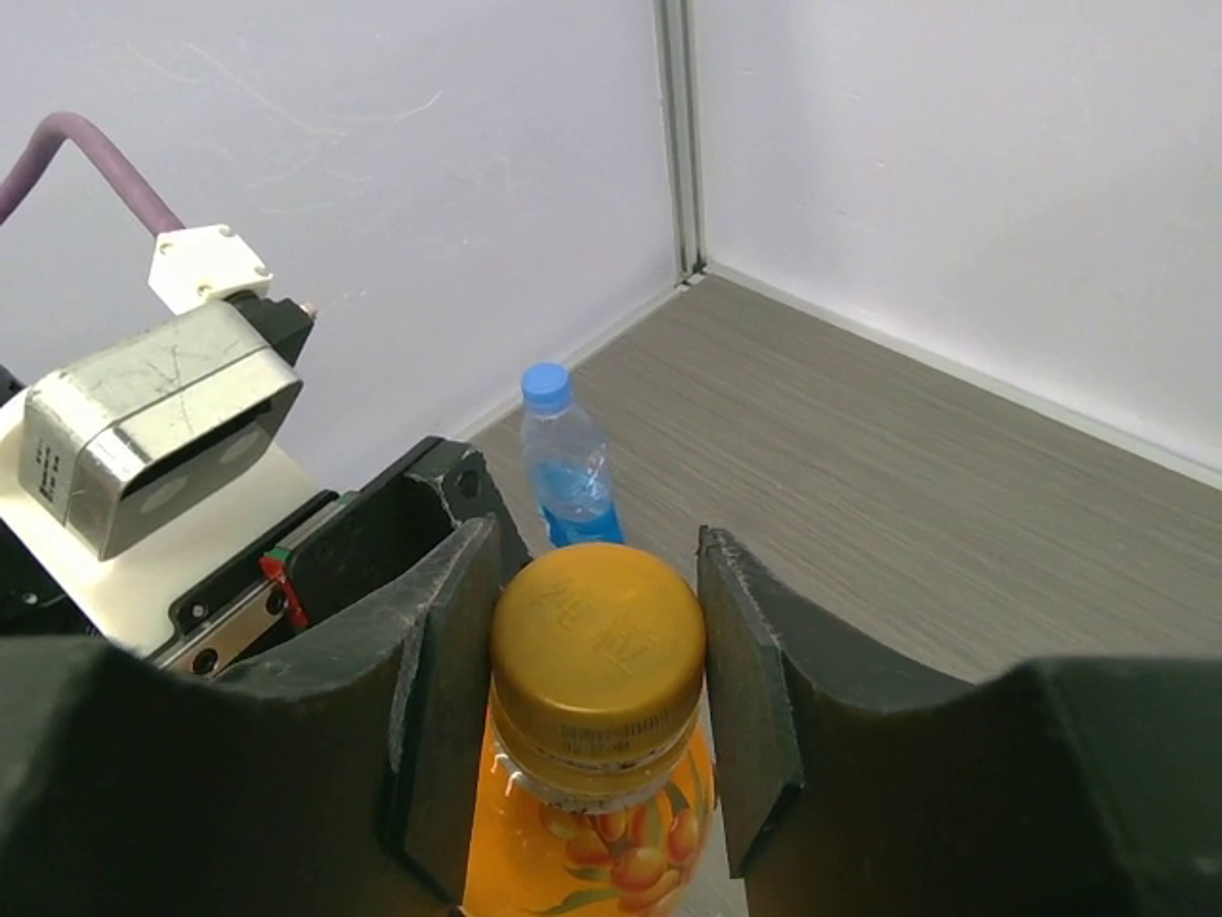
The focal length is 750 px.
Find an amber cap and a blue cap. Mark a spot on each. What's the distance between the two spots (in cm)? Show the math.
Amber cap: at (596, 625), depth ≈ 12.3 cm
Blue cap: at (545, 383), depth ≈ 48.6 cm
Offset in the image plane ≈ 8.7 cm
Depth offset = 48.6 − 12.3 = 36.3 cm
Straight-line distance = √(offset in the image plane² + depth offset²) = √(8.7² + 36.3²) = 37.3 cm
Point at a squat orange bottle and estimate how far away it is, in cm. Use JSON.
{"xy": [596, 803], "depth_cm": 13.2}
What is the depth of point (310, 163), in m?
0.61
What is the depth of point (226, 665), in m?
0.18
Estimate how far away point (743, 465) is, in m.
0.70
